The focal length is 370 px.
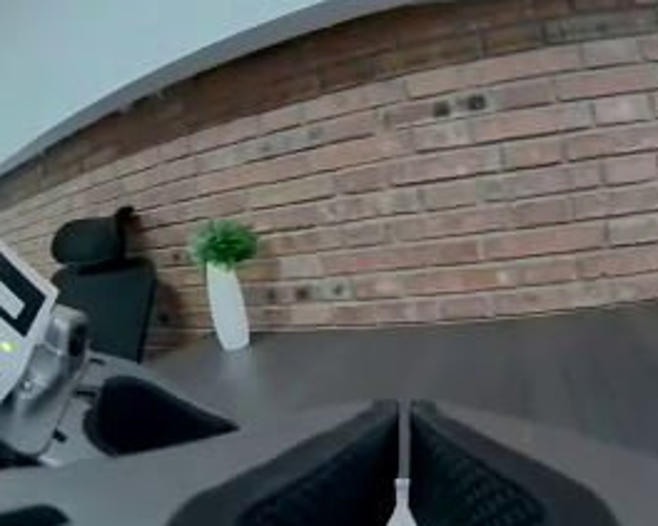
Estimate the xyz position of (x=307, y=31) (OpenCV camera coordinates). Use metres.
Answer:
(-0.062, -0.505, 0.741)

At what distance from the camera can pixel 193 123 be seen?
987 millimetres

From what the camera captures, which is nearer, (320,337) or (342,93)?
(342,93)

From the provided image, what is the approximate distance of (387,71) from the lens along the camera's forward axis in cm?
73.1

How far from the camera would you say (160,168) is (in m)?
1.069

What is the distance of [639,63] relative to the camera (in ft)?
1.660

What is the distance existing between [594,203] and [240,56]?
2.960 feet

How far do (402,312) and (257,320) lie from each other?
0.392m

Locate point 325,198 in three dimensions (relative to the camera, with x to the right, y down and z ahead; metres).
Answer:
(-0.010, -0.147, 0.851)

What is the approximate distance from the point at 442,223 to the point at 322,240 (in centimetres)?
28.1

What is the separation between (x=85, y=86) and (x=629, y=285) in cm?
149.7

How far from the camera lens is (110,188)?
1192 millimetres

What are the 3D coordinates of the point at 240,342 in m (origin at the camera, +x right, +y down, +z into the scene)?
(-0.207, 0.186, 0.887)

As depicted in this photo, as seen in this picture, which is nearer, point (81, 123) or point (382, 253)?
point (382, 253)

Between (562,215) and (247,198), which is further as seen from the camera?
(247,198)

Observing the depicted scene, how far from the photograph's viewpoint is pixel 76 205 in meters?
1.309

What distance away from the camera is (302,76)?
0.819m

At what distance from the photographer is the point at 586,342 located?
52.2 cm

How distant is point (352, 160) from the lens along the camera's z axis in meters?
0.805

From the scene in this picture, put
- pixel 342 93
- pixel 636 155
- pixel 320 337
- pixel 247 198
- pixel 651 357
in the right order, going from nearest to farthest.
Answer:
1. pixel 651 357
2. pixel 636 155
3. pixel 342 93
4. pixel 320 337
5. pixel 247 198

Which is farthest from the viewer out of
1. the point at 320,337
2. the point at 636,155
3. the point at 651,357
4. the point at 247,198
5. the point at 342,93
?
the point at 247,198

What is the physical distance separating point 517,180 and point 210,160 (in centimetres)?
76.5

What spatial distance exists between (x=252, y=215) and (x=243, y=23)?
45.1 centimetres
